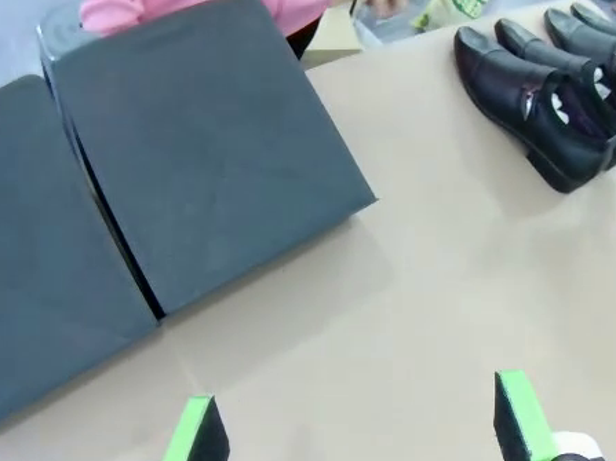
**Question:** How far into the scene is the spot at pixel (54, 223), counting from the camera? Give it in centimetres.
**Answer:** ~36.6 cm

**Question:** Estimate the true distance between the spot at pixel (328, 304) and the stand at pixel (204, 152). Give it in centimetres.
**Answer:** ~18.2 cm

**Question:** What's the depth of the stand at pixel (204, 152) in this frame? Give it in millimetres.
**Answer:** ~418 mm

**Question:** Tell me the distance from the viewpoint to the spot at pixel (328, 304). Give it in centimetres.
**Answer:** ~47.0 cm

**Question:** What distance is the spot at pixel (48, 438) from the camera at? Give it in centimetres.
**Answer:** ~37.3 cm

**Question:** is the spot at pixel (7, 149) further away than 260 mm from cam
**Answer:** yes

